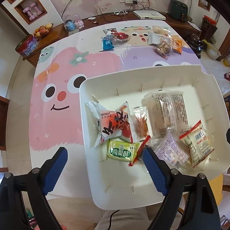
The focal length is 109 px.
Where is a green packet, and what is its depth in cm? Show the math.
Location: (121, 151)
Opposite edges: (107, 148), (137, 152)
Apparent size = √((137 - 107)² + (152 - 148)²) = 30 px
Physical size ≈ 6.5 cm
Depth = focal length × physical size / apparent size = 109 × 6.5 / 30 = 23.6 cm
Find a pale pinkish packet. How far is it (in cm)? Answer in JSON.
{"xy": [172, 152], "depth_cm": 16.6}
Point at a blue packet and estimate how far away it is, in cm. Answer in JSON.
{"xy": [107, 43], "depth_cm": 29.8}
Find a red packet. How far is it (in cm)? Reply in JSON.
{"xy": [121, 36], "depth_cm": 27.9}
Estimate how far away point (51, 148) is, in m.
0.28
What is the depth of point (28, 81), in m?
1.37
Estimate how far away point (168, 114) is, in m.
0.19
